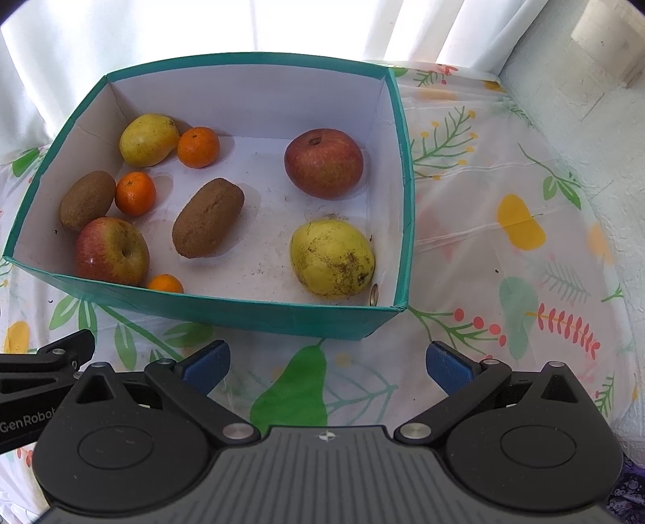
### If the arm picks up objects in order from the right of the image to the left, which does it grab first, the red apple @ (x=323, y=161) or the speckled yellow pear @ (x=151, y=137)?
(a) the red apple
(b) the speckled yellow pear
a

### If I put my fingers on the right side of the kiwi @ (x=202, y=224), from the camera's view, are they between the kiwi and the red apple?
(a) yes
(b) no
a

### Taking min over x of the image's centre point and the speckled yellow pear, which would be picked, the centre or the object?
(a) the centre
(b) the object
b

